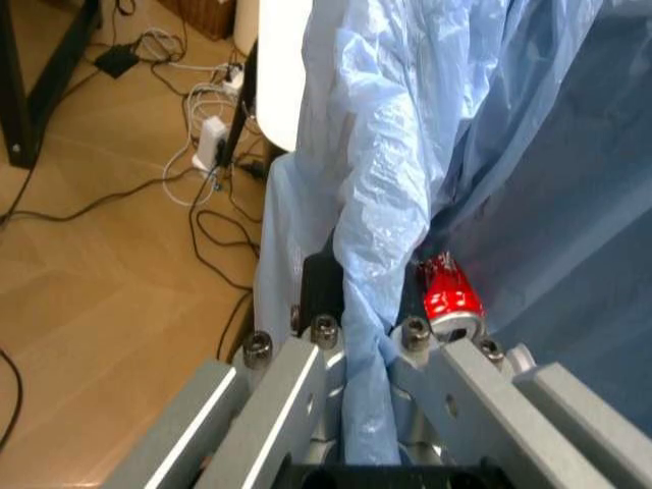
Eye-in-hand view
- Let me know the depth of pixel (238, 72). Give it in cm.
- In this image, the depth of pixel (238, 72) is roughly 164.2 cm.
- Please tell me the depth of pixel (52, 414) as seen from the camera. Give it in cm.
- The range from the camera to pixel (52, 414) is 74.1 cm.
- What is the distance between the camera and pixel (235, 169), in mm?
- The z-distance from the camera to pixel (235, 169) is 1357 mm.
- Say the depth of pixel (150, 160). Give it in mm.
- Along the camera's viewing axis, pixel (150, 160) is 1187 mm out.
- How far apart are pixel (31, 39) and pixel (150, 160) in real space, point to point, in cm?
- Pixel (31, 39) and pixel (150, 160) sit about 59.8 cm from each other.
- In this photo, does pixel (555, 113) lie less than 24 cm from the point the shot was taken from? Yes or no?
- yes
